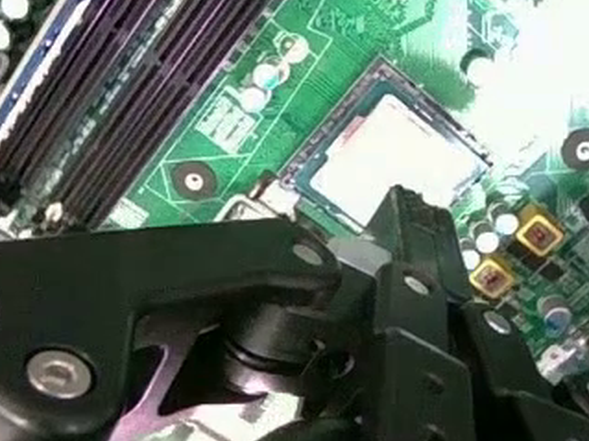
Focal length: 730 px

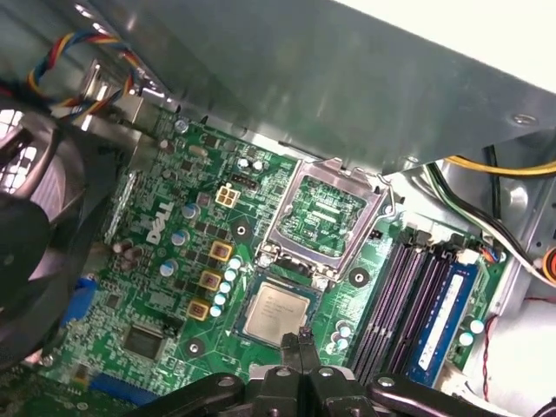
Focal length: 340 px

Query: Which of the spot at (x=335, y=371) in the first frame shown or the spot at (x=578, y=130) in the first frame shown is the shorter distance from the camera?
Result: the spot at (x=335, y=371) in the first frame shown
